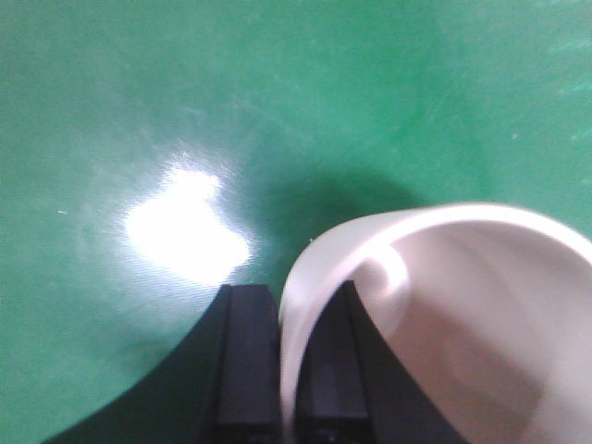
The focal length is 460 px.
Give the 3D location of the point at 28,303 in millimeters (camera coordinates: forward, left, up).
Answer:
(194, 110, -43)

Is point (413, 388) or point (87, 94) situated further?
point (87, 94)

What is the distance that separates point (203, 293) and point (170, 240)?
0.027m

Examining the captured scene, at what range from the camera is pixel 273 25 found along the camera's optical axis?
0.668 ft

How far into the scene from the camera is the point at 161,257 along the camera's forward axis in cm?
19.8

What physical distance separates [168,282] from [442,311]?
0.366 feet

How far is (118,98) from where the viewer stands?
0.200 metres

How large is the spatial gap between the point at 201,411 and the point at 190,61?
167 mm

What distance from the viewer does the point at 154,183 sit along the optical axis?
0.199m

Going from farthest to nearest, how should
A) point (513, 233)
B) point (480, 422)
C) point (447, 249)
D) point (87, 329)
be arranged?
point (87, 329), point (447, 249), point (480, 422), point (513, 233)

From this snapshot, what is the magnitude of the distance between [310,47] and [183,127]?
0.066m

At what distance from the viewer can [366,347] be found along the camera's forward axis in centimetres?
8.5

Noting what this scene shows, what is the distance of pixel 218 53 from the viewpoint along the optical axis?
0.665 ft

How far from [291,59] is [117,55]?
0.251ft

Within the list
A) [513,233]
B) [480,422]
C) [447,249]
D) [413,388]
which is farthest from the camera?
[447,249]

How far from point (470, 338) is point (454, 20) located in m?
0.139

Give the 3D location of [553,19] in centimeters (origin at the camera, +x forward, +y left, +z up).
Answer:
(20.8, -12.0, 8.2)

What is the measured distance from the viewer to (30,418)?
0.629 ft

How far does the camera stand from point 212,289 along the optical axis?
0.650 feet

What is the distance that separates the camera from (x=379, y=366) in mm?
80

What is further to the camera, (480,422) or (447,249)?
(447,249)

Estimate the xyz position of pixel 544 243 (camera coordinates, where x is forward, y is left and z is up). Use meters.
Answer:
(0.102, -0.056, -0.009)

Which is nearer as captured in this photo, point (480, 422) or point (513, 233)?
point (513, 233)
